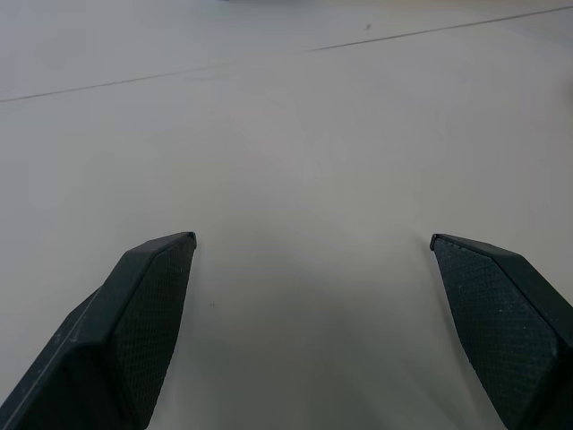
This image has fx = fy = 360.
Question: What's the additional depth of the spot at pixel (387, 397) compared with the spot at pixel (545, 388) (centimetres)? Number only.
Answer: 2.5

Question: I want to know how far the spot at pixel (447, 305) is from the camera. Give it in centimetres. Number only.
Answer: 10.0

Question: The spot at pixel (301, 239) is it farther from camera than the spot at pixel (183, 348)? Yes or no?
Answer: yes

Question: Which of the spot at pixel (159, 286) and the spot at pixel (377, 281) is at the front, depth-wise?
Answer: spot at pixel (159, 286)

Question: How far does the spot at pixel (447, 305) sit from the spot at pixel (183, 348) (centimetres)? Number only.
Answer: 7.2

